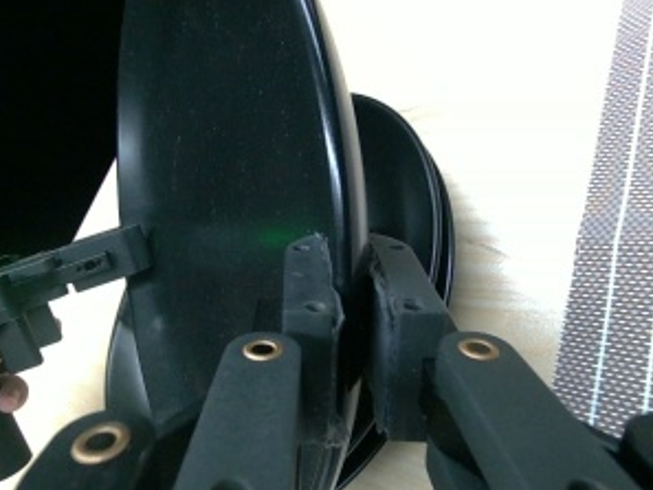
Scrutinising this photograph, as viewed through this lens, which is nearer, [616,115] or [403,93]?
[616,115]

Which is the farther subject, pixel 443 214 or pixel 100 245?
pixel 100 245

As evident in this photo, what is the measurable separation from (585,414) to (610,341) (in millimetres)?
24

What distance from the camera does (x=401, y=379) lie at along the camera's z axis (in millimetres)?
79

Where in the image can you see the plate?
[223, 198]

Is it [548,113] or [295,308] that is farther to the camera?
[548,113]

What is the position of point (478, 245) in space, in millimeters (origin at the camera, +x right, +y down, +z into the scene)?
(62, 0, 199)

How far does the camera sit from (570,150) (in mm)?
192

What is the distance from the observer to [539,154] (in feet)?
0.656

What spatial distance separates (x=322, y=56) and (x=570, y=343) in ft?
0.419

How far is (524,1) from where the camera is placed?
0.800 ft

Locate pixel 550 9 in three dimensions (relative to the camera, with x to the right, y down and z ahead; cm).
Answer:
(10.6, -11.2, 23.1)

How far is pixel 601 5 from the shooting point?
21.3 centimetres

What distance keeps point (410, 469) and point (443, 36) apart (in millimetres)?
224

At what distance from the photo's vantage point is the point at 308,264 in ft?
0.305

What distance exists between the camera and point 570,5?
224 millimetres

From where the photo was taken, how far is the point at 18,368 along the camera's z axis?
0.226 meters

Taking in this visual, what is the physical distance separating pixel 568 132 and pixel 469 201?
46mm
